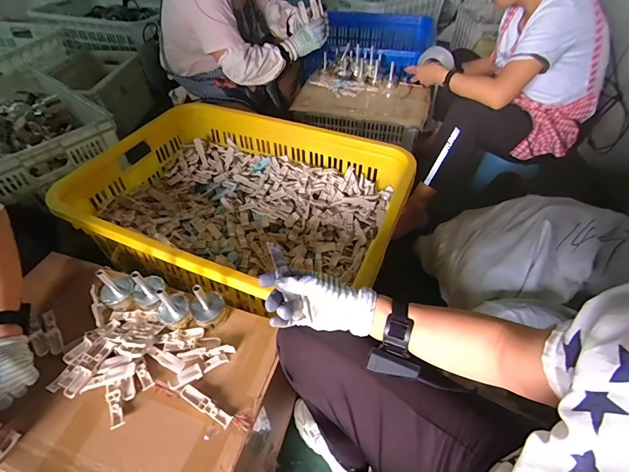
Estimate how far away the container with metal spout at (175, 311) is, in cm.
64.5
